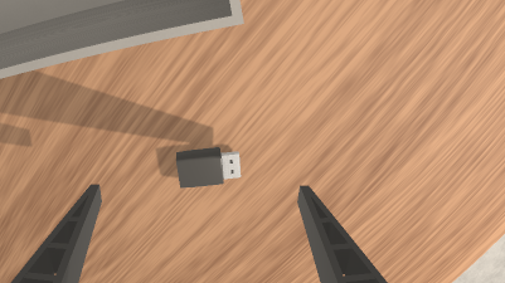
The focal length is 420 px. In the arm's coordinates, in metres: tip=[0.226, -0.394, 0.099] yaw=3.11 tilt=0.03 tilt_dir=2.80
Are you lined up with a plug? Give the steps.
Plug: pixel (207, 166)
Spot straight below the gripper: (198, 162)
Offset right in the image ~ 0.004 m
Offset up in the image ~ -0.003 m
Image right, in the arm's axes = (cos(yaw), sin(yaw)) = (cos(3.11), sin(3.11)) = (-1.000, 0.032)
Image up, in the arm's axes = (-sin(yaw), cos(yaw)) = (-0.032, -1.000)
Move = offset right * image right + offset up * image up = 0.004 * (-1.000, 0.032) + (-0.003) * (-0.032, -1.000) = (-0.004, 0.003) m
Target = tip + move = (0.226, -0.394) + (-0.004, 0.003) = (0.222, -0.391) m
Length of the move = sqrt((-0.004)**2 + 0.003**2) = 0.005 m
Lined up (within 0.02 m)? 0.005 < 0.02, so yes
